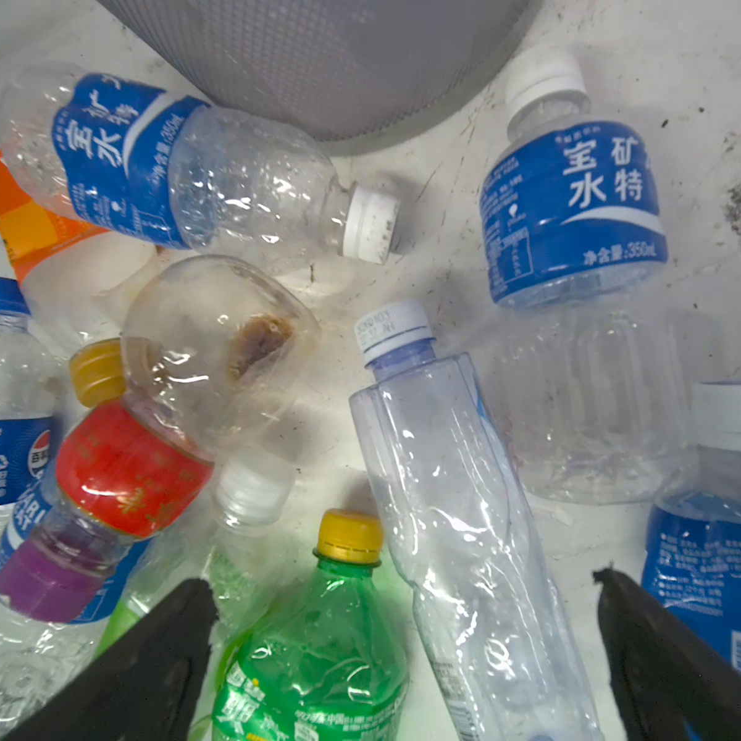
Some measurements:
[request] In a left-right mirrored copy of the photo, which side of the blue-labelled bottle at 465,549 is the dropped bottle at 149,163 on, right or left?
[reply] Right.
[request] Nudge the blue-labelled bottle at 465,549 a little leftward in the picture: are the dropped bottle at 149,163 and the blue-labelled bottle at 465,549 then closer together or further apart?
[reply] Closer together.
